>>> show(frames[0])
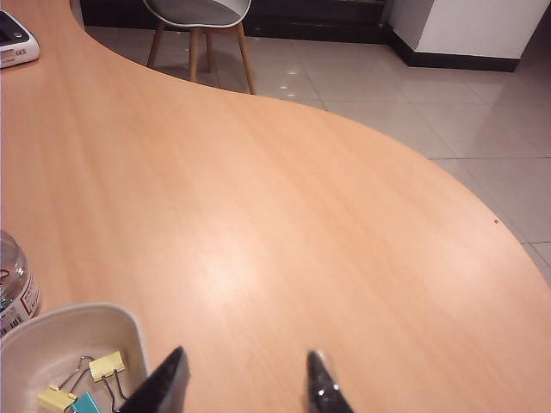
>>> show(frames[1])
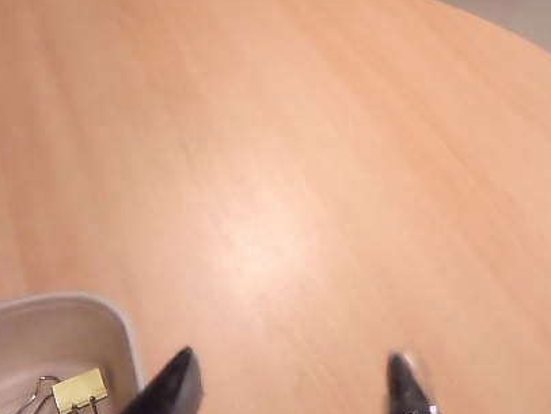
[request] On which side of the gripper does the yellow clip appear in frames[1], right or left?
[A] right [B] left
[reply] B
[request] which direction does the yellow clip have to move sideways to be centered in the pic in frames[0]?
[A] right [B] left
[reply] A
